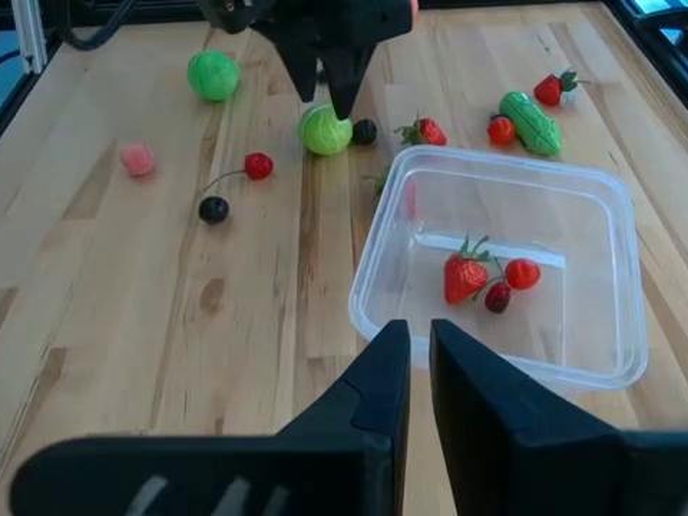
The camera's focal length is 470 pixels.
The estimated depth of the strawberry @ <466, 275> from the camera is 32.1cm.
In the comparison between the surface at <657, 42> and the surface at <244, 224>, the closer to the camera is the surface at <244, 224>.
The estimated depth of the surface at <675, 336> from the camera is 30.9cm.
Depth-wise, of the surface at <261, 295> and the surface at <231, 406>, the nearer is the surface at <231, 406>.
The z-distance from the camera to the surface at <439, 220> is 38.5cm.
The depth of the surface at <492, 122> is 43.9cm.
